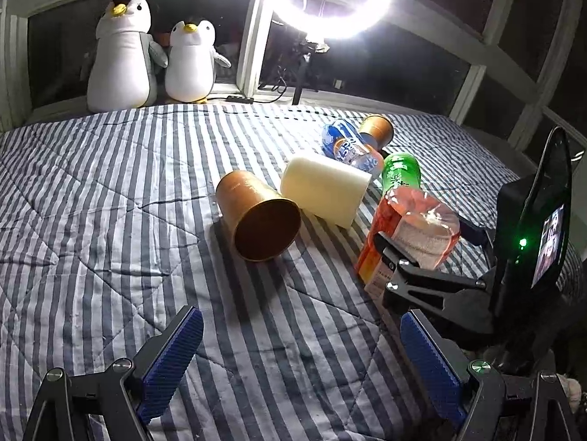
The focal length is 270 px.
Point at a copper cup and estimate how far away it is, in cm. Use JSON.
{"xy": [262, 221], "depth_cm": 28.6}
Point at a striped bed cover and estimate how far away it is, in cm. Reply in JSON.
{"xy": [97, 233], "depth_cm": 24.2}
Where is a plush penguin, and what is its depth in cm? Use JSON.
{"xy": [190, 78], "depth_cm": 50.3}
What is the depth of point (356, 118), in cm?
65.1
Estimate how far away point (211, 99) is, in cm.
59.5
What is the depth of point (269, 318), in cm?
22.9
